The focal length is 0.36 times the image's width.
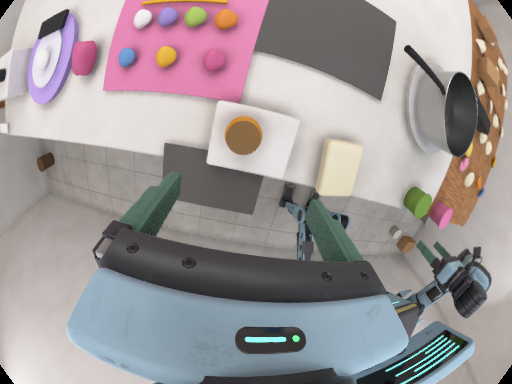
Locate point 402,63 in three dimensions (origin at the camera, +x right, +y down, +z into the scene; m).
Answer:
(0.482, -0.423, 0.370)

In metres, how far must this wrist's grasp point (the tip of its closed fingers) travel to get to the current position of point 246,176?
0.379

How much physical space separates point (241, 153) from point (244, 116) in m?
0.081

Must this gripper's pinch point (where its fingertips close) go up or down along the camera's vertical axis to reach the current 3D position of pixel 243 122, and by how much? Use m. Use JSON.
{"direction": "up", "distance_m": 0.129}

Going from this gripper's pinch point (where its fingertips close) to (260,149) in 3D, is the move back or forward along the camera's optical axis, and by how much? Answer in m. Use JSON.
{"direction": "forward", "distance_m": 0.282}

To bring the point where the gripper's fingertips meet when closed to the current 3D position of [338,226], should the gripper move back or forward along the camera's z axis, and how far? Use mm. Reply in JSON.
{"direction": "back", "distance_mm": 29}

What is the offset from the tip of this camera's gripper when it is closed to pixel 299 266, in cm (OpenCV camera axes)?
(2.4, 2.4, -8.7)

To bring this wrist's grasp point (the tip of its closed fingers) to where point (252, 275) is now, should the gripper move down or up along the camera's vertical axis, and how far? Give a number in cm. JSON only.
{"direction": "down", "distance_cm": 2.4}

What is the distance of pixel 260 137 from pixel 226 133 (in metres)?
0.063

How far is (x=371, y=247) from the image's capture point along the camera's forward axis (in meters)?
1.810

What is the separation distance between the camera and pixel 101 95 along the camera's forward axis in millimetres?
383

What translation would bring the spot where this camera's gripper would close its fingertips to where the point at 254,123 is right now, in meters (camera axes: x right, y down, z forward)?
(0.005, -0.135, 0.188)

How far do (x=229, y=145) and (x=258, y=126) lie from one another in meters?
0.068

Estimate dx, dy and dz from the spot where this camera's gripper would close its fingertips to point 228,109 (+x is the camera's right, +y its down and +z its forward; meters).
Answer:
(-0.054, -0.189, 0.234)

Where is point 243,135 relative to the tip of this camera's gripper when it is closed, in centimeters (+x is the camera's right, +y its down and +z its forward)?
(-1.5, -10.7, 17.7)

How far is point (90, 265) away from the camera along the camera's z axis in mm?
899

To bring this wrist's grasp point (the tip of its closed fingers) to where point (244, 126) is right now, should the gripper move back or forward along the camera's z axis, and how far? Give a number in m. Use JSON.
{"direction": "forward", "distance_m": 0.169}

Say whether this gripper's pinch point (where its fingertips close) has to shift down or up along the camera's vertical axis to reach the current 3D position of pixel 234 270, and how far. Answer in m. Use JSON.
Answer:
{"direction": "down", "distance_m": 0.022}

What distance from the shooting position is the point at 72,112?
384 millimetres

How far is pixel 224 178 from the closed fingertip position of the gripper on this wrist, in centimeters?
38.6
